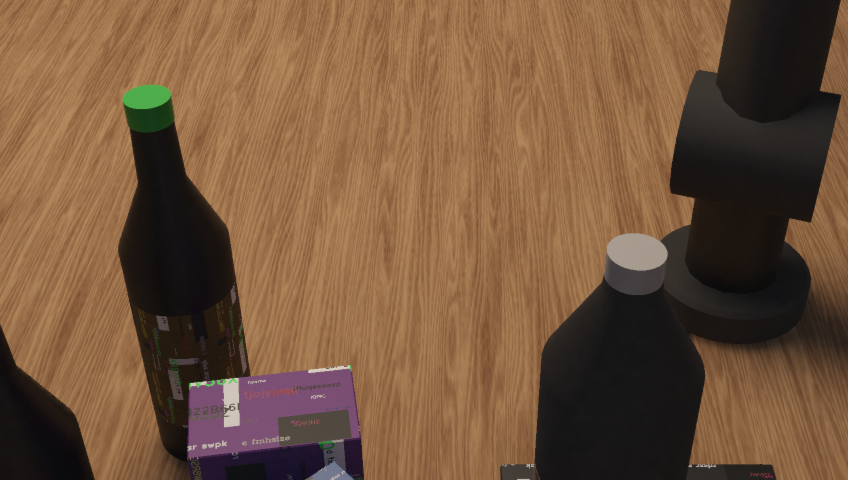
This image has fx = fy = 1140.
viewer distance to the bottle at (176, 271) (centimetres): 75.4
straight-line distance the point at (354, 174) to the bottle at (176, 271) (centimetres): 43.9
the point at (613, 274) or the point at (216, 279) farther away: point at (216, 279)
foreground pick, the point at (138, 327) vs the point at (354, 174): point at (138, 327)
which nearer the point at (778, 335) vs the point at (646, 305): point at (646, 305)
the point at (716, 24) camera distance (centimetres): 142.6
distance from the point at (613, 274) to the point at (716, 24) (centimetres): 94.7
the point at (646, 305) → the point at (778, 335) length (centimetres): 44.0
